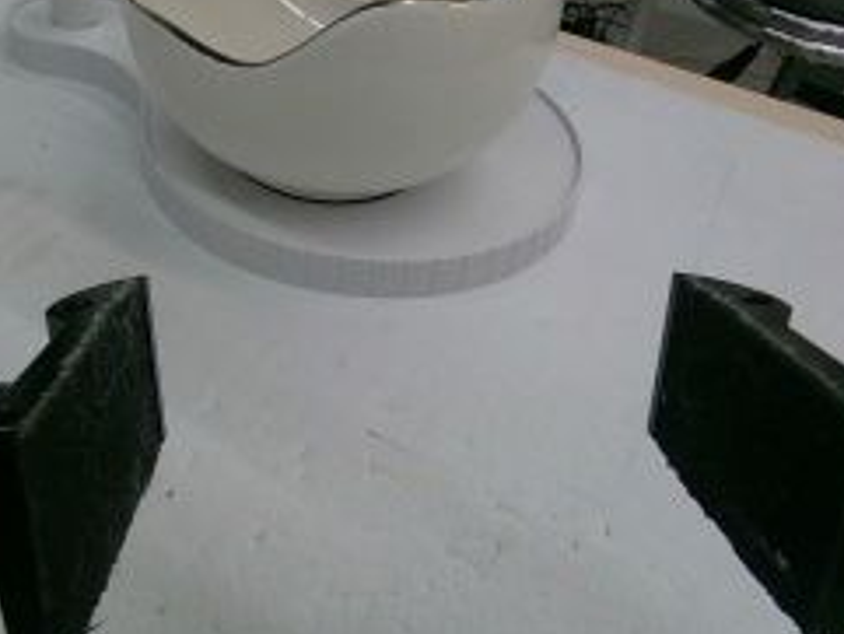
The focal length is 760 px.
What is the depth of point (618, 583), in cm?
18.2
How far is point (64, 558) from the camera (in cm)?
7.9
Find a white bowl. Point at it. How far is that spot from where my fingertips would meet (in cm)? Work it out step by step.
Where the fingertips would meet: pixel (406, 411), depth ≈ 11.2 cm
White bowl: pixel (337, 61), depth ≈ 18.8 cm
Ahead = object depth - fingertip depth = 18.8 - 11.2 = 7.6 cm
Right of the fingertips ≈ -1.1 cm
Down from the fingertips ≈ -8.2 cm
Straight-line distance = √(ahead² + right² + down²) = √(7.6² + (-1.1)² + (-8.2)²) = 11.2 cm
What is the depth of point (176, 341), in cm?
22.3
